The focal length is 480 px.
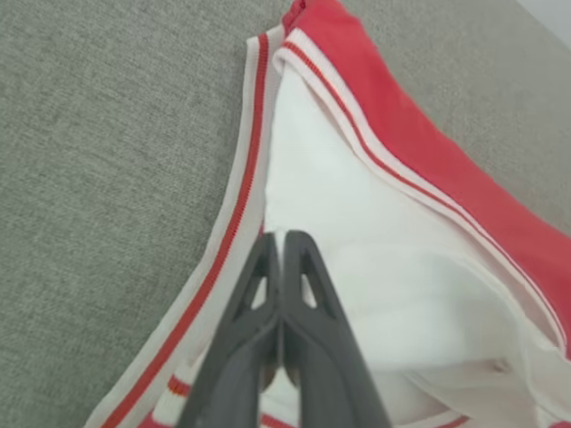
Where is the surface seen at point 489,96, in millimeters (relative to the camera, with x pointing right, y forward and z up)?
(115, 268, 66)

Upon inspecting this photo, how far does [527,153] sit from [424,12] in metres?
0.098

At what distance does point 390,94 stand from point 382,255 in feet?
0.255

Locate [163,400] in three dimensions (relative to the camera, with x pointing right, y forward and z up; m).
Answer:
(-0.033, 0.123, -0.050)

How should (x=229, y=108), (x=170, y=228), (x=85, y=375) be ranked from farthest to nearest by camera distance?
(x=229, y=108) → (x=170, y=228) → (x=85, y=375)

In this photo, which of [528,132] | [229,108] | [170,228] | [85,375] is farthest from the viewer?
[528,132]

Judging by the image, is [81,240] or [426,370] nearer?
[81,240]

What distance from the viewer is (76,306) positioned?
0.124 m

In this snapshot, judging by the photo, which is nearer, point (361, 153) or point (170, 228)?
point (170, 228)

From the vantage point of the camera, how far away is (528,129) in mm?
279

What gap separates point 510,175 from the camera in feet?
0.816

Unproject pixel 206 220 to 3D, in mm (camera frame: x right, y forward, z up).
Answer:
(-26, 151, -2)

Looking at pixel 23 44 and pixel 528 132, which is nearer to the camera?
pixel 23 44

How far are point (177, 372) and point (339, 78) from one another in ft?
0.421

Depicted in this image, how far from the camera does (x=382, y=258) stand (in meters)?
0.166

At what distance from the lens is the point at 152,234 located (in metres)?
0.141

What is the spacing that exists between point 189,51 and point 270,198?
0.196 ft

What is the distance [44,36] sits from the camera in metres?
0.141

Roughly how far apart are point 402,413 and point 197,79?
0.136m

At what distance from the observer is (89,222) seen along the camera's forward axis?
0.132 metres

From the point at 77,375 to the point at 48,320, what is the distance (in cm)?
1.6

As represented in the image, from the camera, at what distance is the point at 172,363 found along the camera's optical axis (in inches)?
5.04

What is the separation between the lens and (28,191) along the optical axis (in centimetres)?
12.6
